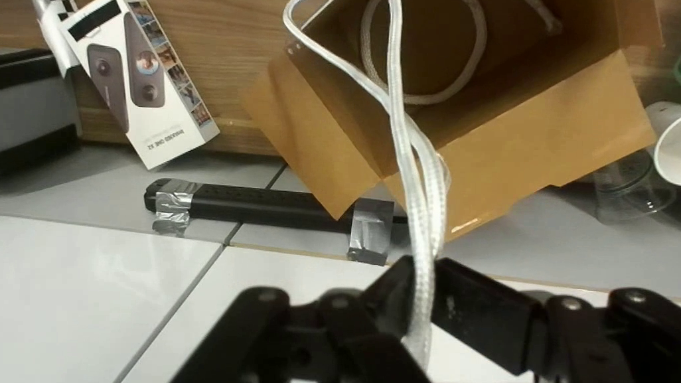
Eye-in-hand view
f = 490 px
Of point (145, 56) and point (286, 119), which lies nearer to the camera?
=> point (286, 119)
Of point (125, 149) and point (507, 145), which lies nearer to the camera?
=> point (507, 145)
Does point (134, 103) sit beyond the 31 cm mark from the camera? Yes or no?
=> yes
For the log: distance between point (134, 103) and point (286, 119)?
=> 34.9 cm
